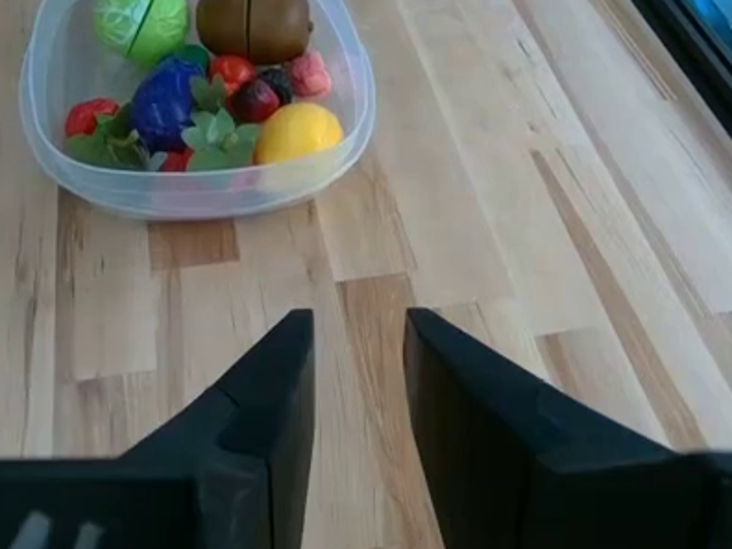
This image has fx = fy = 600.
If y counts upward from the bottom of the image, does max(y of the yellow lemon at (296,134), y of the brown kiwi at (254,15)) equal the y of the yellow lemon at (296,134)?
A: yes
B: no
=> B: no
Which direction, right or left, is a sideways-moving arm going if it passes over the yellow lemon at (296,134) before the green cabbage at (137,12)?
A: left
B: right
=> A: left
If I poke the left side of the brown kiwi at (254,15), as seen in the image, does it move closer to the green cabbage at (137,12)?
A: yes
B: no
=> B: no
